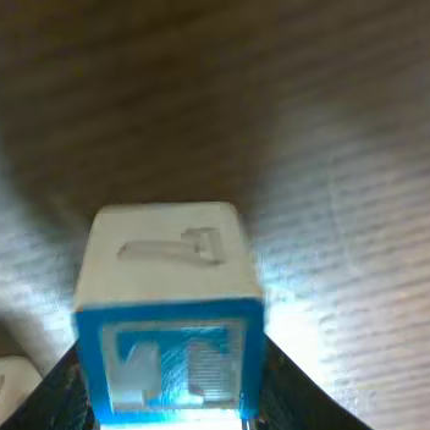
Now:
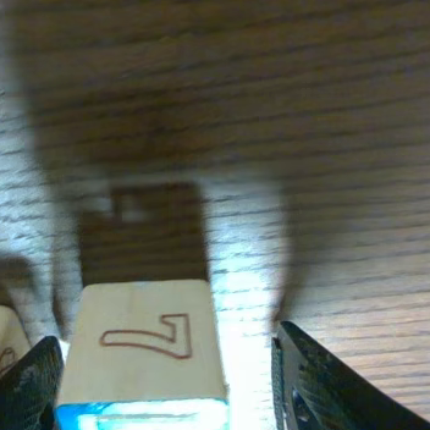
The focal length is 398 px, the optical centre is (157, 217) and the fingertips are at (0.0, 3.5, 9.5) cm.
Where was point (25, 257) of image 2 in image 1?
[29, 311]
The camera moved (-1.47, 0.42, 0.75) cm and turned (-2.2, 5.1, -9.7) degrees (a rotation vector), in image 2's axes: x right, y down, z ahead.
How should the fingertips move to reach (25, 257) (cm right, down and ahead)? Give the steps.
Match in image 1: (29, 311)
Lens distortion: small
Corrected for the turn = (29, 311) rotated by (2.2, -5.1, 9.7) degrees = (-23, 272)
Shift in x = -23 − 25 = -48 px
Pixels from centre = -23 − 157 = -180 px
Depth = (focal length × move right − pixels from centre × move ahead) ÷ shift = (398 × (-1.47) − (-180) × 0.75) ÷ (-48) = (-585.06 − (-135)) ÷ (-48) = -450.06 ÷ (-48) = 9.4 cm
Right of the camera = (x − centre x) × depth ÷ focal length = (25 − 157) × 9.4 ÷ 398 = -3.1 cm
Down from the camera = (y − centre y) × depth ÷ focal length = (257 − 217) × 9.4 ÷ 398 = 0.9 cm
From the fingertips = (right, down, depth) − fingertips = (-3.1, 0.9, 9.4) − (0.0, 3.5, 9.5) = (-3.1, -2.6, -0.1) cm
Would the fingertips close on that exact spot? no
